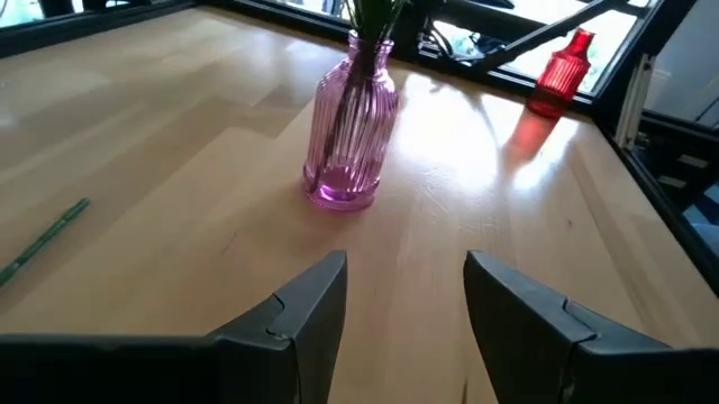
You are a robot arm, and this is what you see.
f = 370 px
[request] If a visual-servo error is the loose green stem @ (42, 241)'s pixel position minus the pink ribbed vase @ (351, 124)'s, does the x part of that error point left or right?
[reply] left
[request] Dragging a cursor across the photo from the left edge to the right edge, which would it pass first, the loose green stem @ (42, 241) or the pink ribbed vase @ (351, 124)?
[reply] the loose green stem
